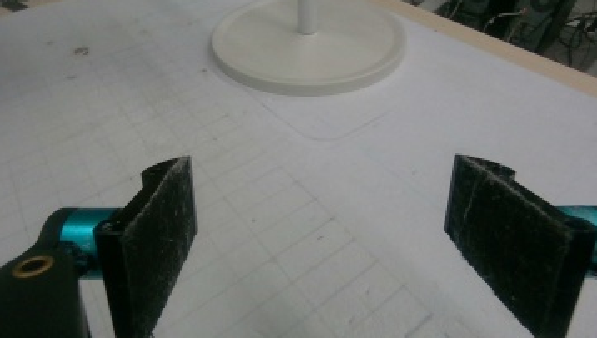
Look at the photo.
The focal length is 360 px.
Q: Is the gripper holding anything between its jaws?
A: No, nothing.
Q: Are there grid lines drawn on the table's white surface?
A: Yes, faint ones.
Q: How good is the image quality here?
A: The picture is rather dim and grainy, with soft detail.
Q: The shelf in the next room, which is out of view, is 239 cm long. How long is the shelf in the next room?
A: 239 cm
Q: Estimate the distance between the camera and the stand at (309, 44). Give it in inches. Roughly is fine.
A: 15 in from the camera.
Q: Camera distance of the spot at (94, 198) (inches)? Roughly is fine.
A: 10 in, roughly.
